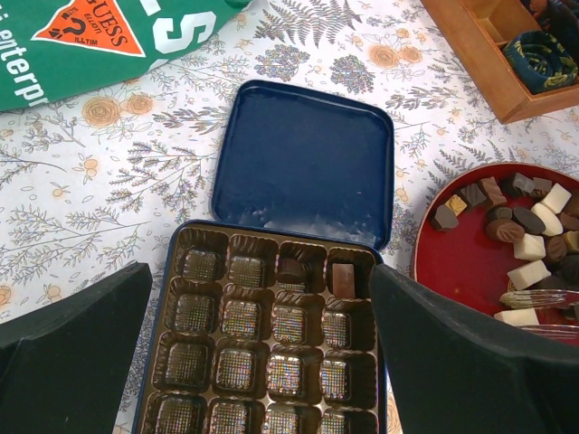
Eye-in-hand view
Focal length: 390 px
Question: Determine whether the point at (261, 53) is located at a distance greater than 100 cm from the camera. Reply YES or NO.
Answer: NO

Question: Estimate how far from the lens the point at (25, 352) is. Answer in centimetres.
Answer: about 6.9 cm

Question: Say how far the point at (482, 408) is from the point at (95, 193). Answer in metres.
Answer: about 0.377 m

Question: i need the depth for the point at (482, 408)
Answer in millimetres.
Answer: about 76 mm

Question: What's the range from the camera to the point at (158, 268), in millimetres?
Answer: about 354 mm

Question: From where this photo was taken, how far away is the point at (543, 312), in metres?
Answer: about 0.411 m

